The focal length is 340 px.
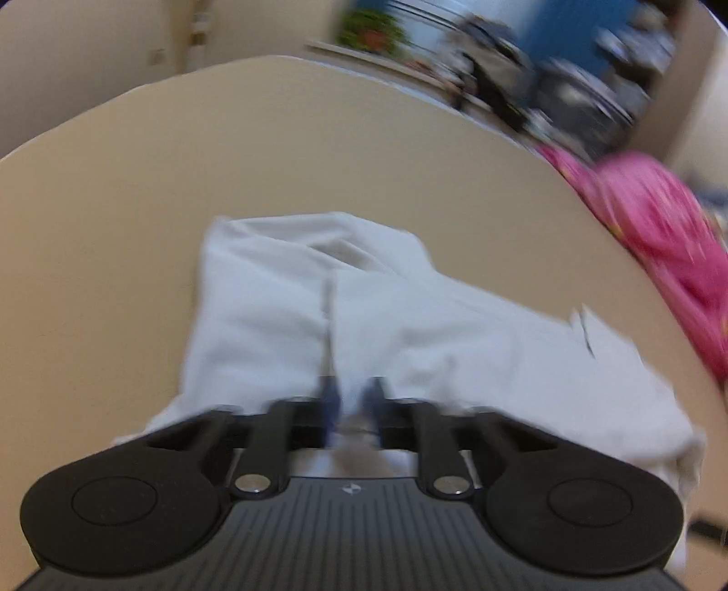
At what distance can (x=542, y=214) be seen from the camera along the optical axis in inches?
22.33

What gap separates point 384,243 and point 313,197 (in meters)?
0.110

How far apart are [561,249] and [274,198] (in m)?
0.454

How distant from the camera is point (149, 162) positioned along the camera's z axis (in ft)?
0.919

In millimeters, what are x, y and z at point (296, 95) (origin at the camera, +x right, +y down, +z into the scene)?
(-120, -422, 590)

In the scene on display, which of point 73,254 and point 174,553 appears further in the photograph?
point 73,254

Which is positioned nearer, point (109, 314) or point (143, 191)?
point (109, 314)

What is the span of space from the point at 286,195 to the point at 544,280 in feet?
1.032

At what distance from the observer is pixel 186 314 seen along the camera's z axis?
0.600ft

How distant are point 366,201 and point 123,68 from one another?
173.0 centimetres

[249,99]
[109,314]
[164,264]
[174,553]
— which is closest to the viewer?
[174,553]

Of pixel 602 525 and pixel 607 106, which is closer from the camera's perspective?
pixel 602 525

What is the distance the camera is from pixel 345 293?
195 mm

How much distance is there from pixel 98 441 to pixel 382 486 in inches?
5.53

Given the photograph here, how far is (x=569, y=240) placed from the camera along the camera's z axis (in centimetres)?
53.5

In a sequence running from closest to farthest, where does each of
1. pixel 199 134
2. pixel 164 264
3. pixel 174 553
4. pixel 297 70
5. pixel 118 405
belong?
1. pixel 174 553
2. pixel 118 405
3. pixel 164 264
4. pixel 199 134
5. pixel 297 70

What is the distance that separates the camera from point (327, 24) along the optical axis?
1.393 metres

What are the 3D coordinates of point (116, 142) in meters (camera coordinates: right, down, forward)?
(-0.283, -0.191, 0.293)

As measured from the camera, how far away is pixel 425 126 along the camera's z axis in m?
0.720

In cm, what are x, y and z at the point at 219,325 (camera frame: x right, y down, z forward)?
(-6.7, 1.1, 15.7)

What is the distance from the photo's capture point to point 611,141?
147.5 centimetres

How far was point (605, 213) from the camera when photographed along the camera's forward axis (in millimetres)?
842
